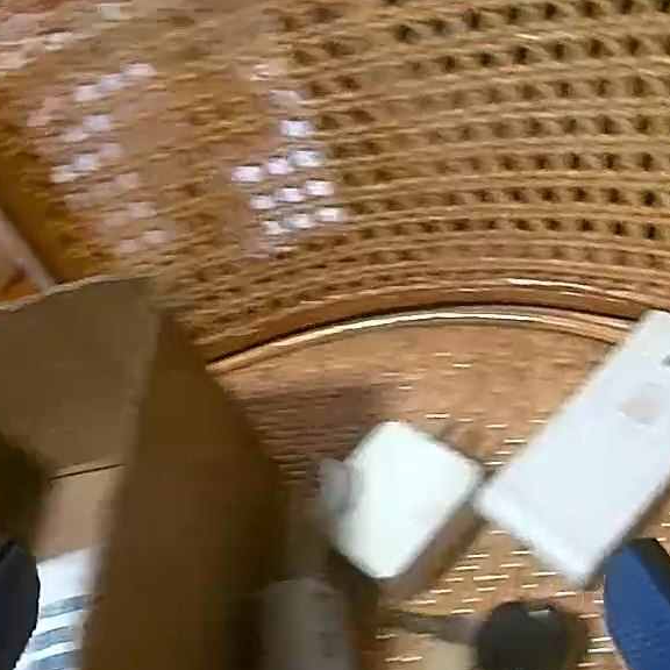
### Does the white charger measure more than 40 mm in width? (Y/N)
Y

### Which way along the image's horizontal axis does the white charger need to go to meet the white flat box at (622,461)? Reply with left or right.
Right

